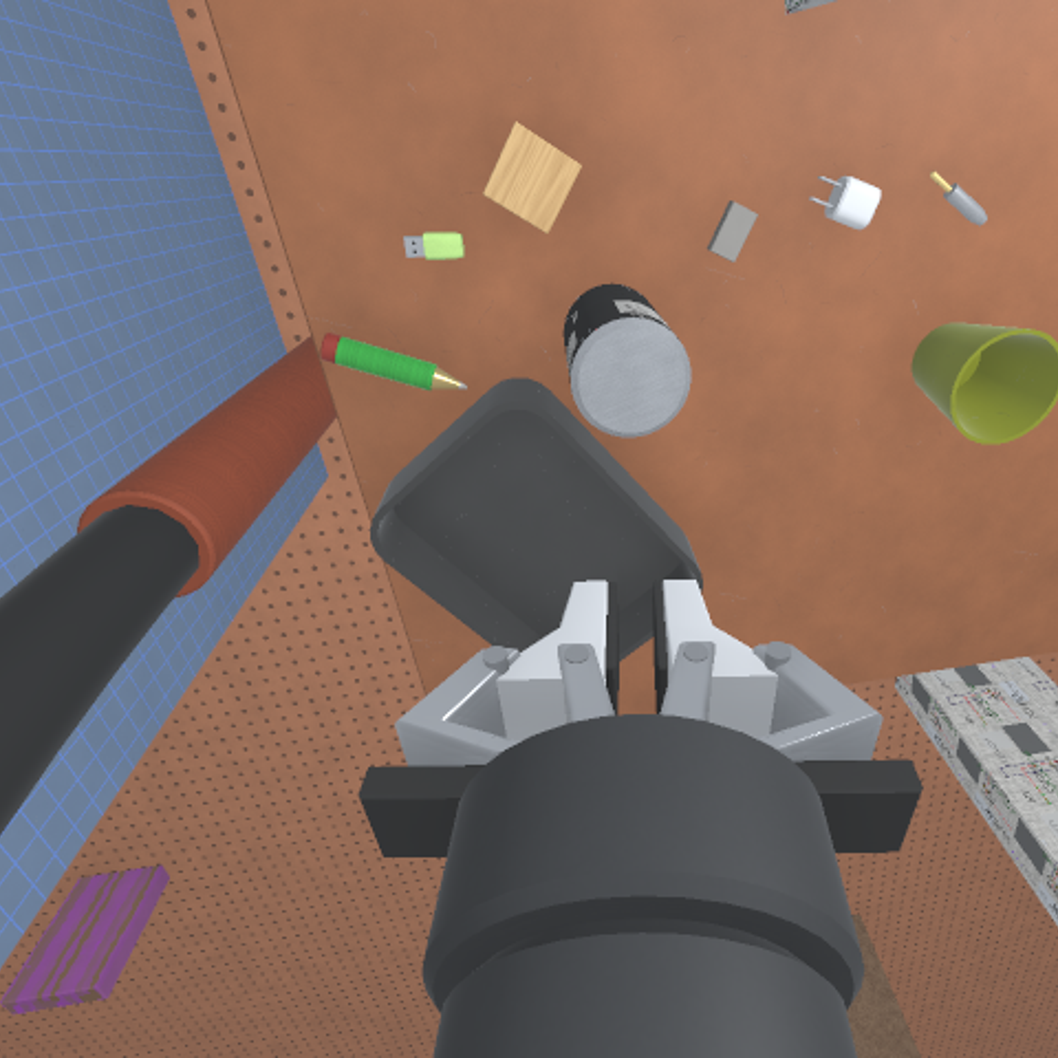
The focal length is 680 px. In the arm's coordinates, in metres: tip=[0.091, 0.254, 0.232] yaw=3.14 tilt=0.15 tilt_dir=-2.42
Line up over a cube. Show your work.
Cube: at (532, 177)
Spot straight below the gripper: (579, 354)
Error right in the picture: about -0.018 m
Error up in the picture: about 0.082 m
Picture right, in the arm's axes = (cos(yaw), sin(yaw)) = (cos(3.14), sin(3.14)) = (-1.000, 0.002)
Picture up, in the arm's axes = (-sin(yaw), cos(yaw)) = (-0.002, -1.000)
Move = error right * picture right + error up * picture up = -0.018 * (-1.000, 0.002) + 0.082 * (-0.002, -1.000) = (0.018, -0.082) m
New position = tip + move = (0.091, 0.254) + (0.018, -0.082) = (0.109, 0.172) m
Length of the move = sqrt(0.018^2 + (-0.082)^2) = 0.084 m
Lined up already (within 0.02 m)? 0.084 >= 0.02, so no
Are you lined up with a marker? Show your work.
Marker: at (386, 364)
Spot straight below the gripper: (579, 354)
Error right in the picture: about -0.123 m
Error up in the picture: about -0.025 m
Picture right, in the arm's axes = (cos(yaw), sin(yaw)) = (cos(3.14), sin(3.14)) = (-1.000, 0.002)
Picture up, in the arm's axes = (-sin(yaw), cos(yaw)) = (-0.002, -1.000)
Move = error right * picture right + error up * picture up = -0.123 * (-1.000, 0.002) + (-0.025) * (-0.002, -1.000) = (0.123, 0.025) m
New position = tip + move = (0.091, 0.254) + (0.123, 0.025) = (0.214, 0.279) m
Length of the move = sqrt(0.123^2 + 0.025^2) = 0.126 m
Lined up (within 0.02 m)? 0.126 >= 0.02, so no
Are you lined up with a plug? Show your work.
Plug: at (435, 245)
Spot straight below the gripper: (579, 354)
Error right in the picture: about -0.082 m
Error up in the picture: about 0.046 m
Picture right, in the arm's axes = (cos(yaw), sin(yaw)) = (cos(3.14), sin(3.14)) = (-1.000, 0.002)
Picture up, in the arm's axes = (-sin(yaw), cos(yaw)) = (-0.002, -1.000)
Move = error right * picture right + error up * picture up = -0.082 * (-1.000, 0.002) + 0.046 * (-0.002, -1.000) = (0.082, -0.046) m
New position = tip + move = (0.091, 0.254) + (0.082, -0.046) = (0.173, 0.208) m
Length of the move = sqrt(0.082^2 + (-0.046)^2) = 0.094 m
Lined up (within 0.02 m)? 0.094 >= 0.02, so no
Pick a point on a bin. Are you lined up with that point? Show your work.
Bin: at (527, 521)
Spot straight below the gripper: (579, 354)
Error right in the picture: about -0.042 m
Error up in the picture: about -0.157 m
Picture right, in the arm's axes = (cos(yaw), sin(yaw)) = (cos(3.14), sin(3.14)) = (-1.000, 0.002)
Picture up, in the arm's axes = (-sin(yaw), cos(yaw)) = (-0.002, -1.000)
Move = error right * picture right + error up * picture up = -0.042 * (-1.000, 0.002) + (-0.157) * (-0.002, -1.000) = (0.042, 0.157) m
New position = tip + move = (0.091, 0.254) + (0.042, 0.157) = (0.133, 0.411) m
Length of the move = sqrt(0.042^2 + 0.157^2) = 0.163 m
Lined up (within 0.02 m)? 0.163 >= 0.02, so no
